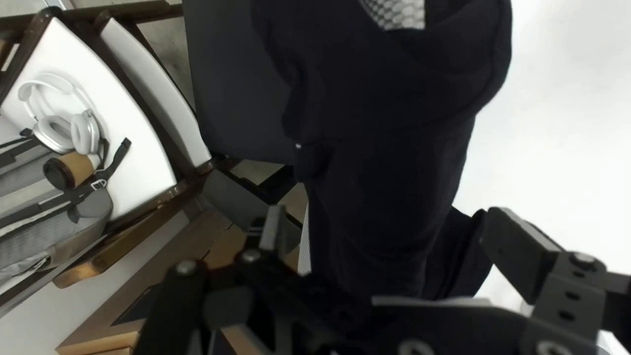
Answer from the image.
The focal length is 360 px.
please estimate depth for pixel (31, 217)
(Unit: centimetres) Round it. Number only.
80
please estimate depth for pixel (210, 88)
(Unit: centimetres) Round it. Number only.
83
please estimate depth for the shirt at (384, 124)
(Unit: centimetres) Round it. Number only.
15
please estimate depth for pixel (108, 85)
(Unit: centimetres) Round it. Number only.
76
